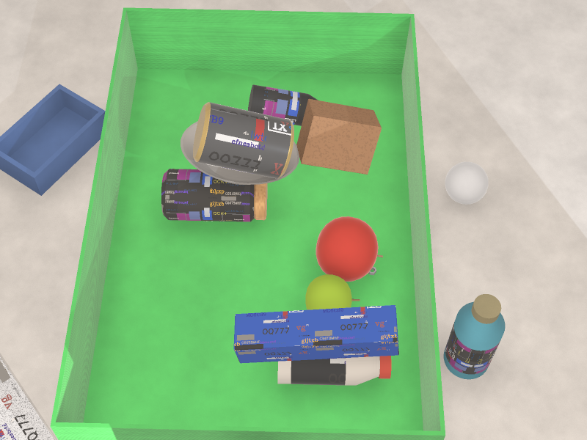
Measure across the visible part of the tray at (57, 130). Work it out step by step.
Physical size ≈ 14.6 cm
Edge pixels: (10, 175), (88, 101)
Size in pixels = √((88 − 10)² + (175 − 101)²) = 108 px
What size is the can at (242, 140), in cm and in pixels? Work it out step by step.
Physical size ≈ 11.9 cm
Edge pixels: (195, 130), (291, 151)
Size in pixels = √((291 − 195)² + (151 − 130)²) = 98 px
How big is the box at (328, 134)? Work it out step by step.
Physical size ≈ 9.8 cm
Edge pixels: (300, 130), (376, 143)
Size in pixels = √((376 − 300)² + (143 − 130)²) = 77 px
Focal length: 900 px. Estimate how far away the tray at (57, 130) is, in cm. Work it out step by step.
Distance from the camera = focal length × physical size ÷ size in pixels = 900 × 14.6 ÷ 108 = 121.7 cm
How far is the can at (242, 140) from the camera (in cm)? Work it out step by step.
Distance from the camera = focal length × physical size ÷ size in pixels = 900 × 11.9 ÷ 98 = 109.3 cm
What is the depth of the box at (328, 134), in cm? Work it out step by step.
Distance from the camera = focal length × physical size ÷ size in pixels = 900 × 9.8 ÷ 77 = 114.5 cm
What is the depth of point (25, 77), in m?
1.331
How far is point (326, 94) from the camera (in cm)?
131.5
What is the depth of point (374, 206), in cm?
120.7
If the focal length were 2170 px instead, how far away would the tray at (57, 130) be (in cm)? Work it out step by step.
Distance from the camera = focal length × physical size ÷ size in pixels = 2170 × 14.6 ÷ 108 = 293.4 cm
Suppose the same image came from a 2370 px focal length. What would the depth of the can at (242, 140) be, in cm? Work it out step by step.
Distance from the camera = focal length × physical size ÷ size in pixels = 2370 × 11.9 ÷ 98 = 287.8 cm
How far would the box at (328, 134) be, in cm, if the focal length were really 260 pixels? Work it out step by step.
Distance from the camera = focal length × physical size ÷ size in pixels = 260 × 9.8 ÷ 77 = 33.1 cm
